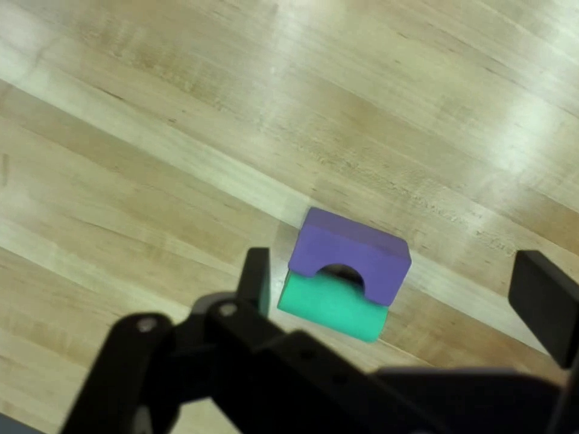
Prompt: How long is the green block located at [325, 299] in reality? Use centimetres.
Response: Around 7.4cm

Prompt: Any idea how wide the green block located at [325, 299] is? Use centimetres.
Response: Around 3.5cm

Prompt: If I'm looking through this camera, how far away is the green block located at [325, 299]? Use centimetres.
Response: Around 30.5cm

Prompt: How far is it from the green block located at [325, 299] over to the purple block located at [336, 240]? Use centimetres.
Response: Around 4.4cm

